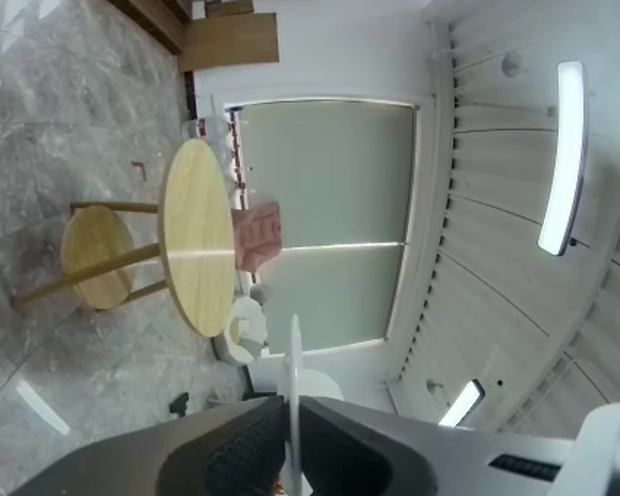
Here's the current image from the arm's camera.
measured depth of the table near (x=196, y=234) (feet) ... 1.7
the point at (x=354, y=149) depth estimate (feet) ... 8.2
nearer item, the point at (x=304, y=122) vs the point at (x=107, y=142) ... point at (x=107, y=142)
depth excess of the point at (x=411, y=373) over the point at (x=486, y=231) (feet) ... 4.0
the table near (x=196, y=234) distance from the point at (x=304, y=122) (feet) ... 7.4
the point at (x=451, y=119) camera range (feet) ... 7.3
